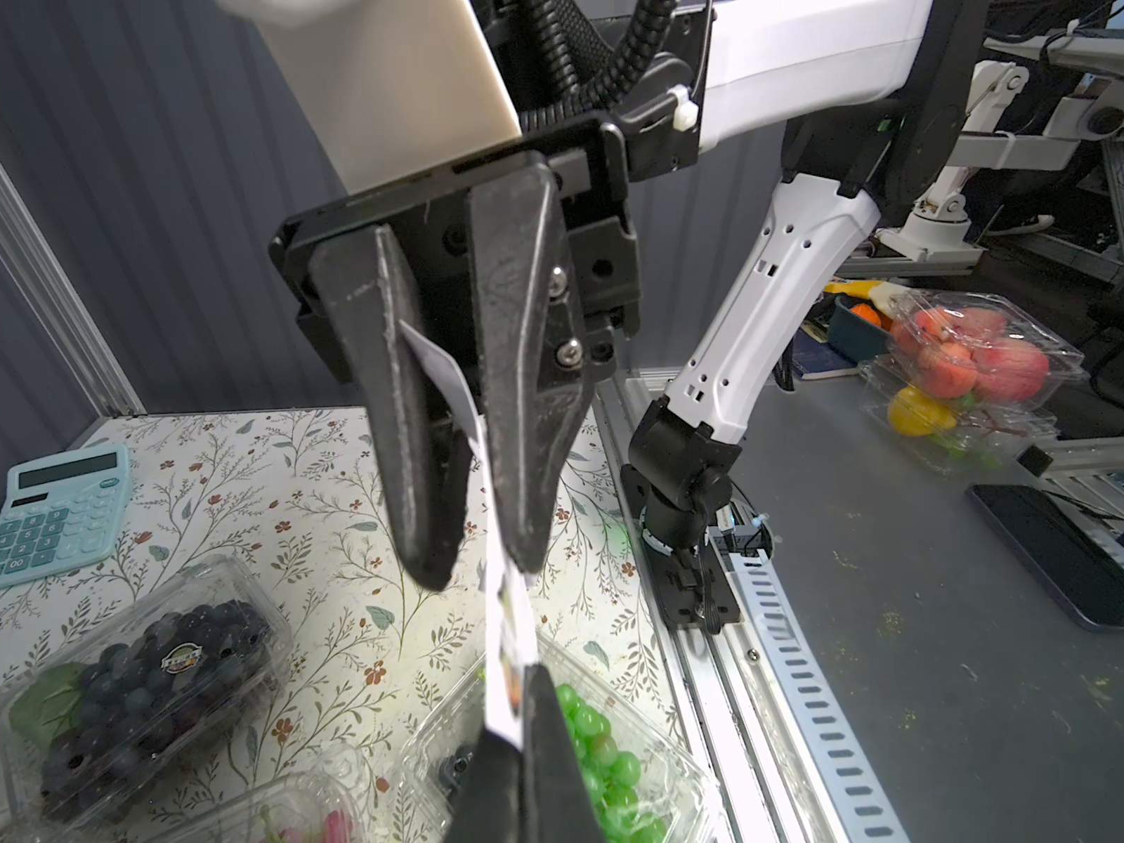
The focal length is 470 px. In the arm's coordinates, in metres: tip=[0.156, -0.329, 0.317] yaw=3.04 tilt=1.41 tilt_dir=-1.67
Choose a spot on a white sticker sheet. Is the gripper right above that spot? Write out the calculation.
White sticker sheet: at (513, 658)
Going straight down, the gripper lands: below the picture
Gap right in the picture ≈ -0.001 m
Gap up in the picture ≈ -0.004 m
Picture right, in the arm's axes = (cos(yaw), sin(yaw)) = (cos(3.04), sin(3.04)) = (-0.995, 0.101)
Picture up, in the arm's axes = (-sin(yaw), cos(yaw)) = (-0.101, -0.995)
Move = gap right × picture right + gap up × picture up = -0.001 × (-0.995, 0.101) + (-0.004) × (-0.101, -0.995) = (0.001, 0.004) m
New position = tip + move = (0.156, -0.329) + (0.001, 0.004) = (0.157, -0.325) m
Distance to move = √(0.001² + 0.004²) = 0.004 m
Lined up (within 0.02 m)? 0.004 < 0.02, so yes
